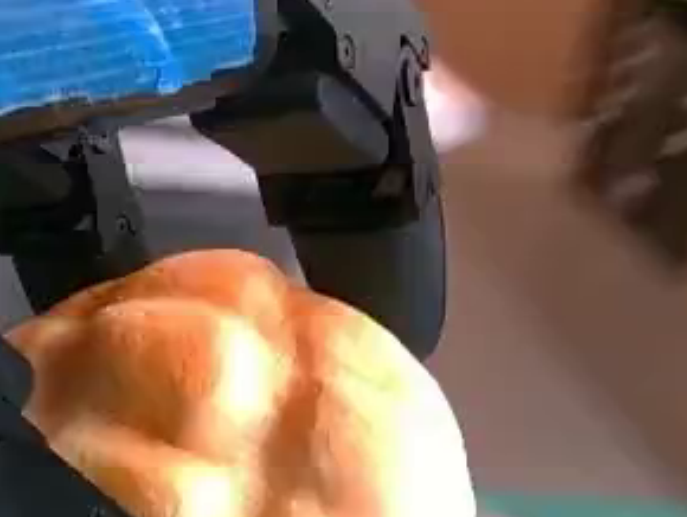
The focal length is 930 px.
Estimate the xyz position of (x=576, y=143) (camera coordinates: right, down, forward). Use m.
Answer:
(0.917, -0.456, 3.775)

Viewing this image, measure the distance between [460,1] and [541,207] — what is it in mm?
1081

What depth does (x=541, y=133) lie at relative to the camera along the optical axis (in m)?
4.115

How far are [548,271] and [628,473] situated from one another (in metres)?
1.019

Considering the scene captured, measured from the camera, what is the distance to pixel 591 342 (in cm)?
250.4

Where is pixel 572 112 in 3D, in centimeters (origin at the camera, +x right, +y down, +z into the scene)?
(93.8, -60.3, 393.6)

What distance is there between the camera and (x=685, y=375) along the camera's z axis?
2.425 m

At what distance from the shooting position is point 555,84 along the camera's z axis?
4.051 meters

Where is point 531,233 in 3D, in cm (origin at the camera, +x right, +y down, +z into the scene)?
(62.9, -8.5, 320.7)

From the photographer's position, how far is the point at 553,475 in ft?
6.275

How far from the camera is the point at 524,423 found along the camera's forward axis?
2.080 meters

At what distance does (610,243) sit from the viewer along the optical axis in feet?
10.630

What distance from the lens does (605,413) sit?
2.179 m

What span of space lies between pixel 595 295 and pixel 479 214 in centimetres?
61.9

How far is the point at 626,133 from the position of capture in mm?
3425
